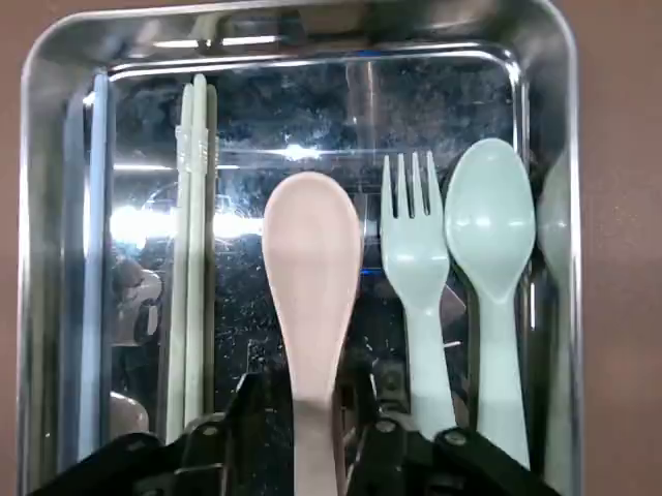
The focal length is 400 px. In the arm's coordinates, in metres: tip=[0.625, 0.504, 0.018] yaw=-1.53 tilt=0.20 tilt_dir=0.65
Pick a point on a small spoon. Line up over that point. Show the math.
Small spoon: pixel (490, 216)
Spot straight below the gripper: (310, 389)
Gap right in the image ≈ 0.068 m
Gap up in the image ≈ 0.065 m
Image right, in the arm's axes = (cos(yaw), sin(yaw)) = (cos(-1.53), sin(-1.53)) = (0.041, -0.999)
Image up, in the arm's axes = (-sin(yaw), cos(yaw)) = (0.999, 0.041)
Move = gap right · image right + gap up · image up = 0.068 · (0.041, -0.999) + 0.065 · (0.999, 0.041) = (0.068, -0.065) m
Target = tip + move = (0.625, 0.504) + (0.068, -0.065) = (0.693, 0.439) m
Length of the move = √(0.068² + (-0.065)²) = 0.094 m
Already lined up (within 0.02 m)? 0.094 ≥ 0.02, so no
